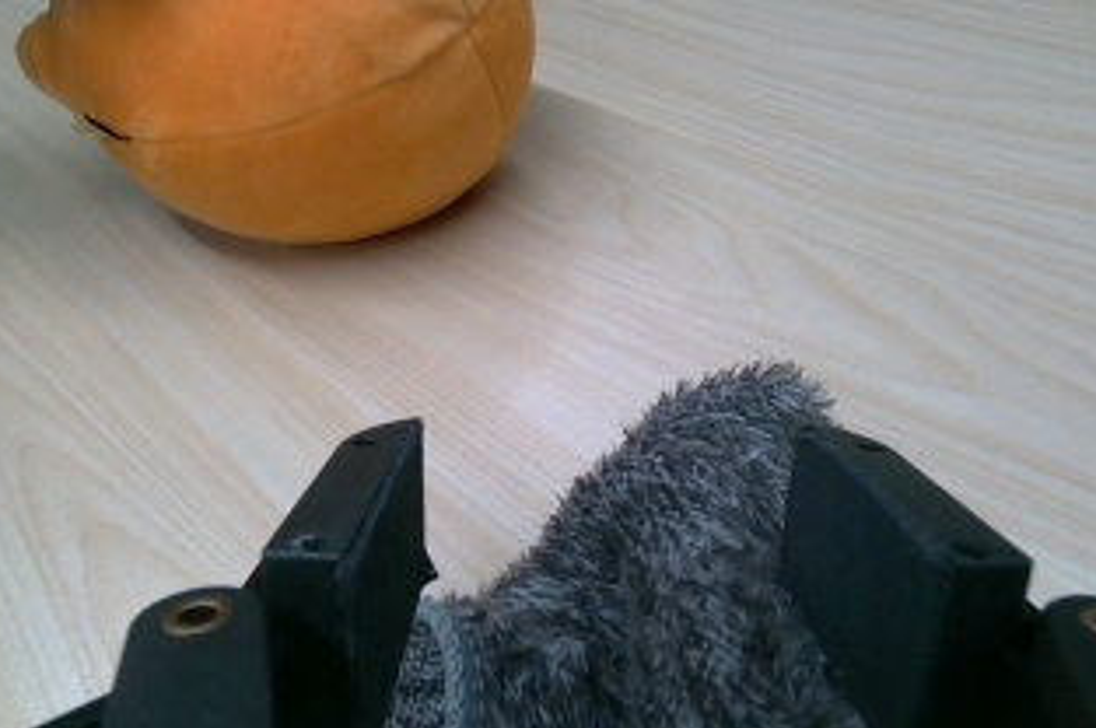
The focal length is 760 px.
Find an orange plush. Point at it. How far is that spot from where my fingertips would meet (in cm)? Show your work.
Where the fingertips would meet: pixel (591, 463), depth ≈ 11.2 cm
Orange plush: pixel (306, 117), depth ≈ 20.1 cm
Ahead = object depth - fingertip depth = 20.1 - 11.2 = 8.9 cm
Right of the fingertips ≈ -6.8 cm
Down from the fingertips ≈ -8.7 cm
Straight-line distance = √(ahead² + right² + down²) = √(8.9² + (-6.8)² + (-8.7)²) = 14.2 cm
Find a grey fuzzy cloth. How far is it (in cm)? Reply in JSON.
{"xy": [555, 722], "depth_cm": 12.2}
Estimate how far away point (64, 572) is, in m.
0.18
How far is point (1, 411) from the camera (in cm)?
22.5
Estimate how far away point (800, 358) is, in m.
0.19
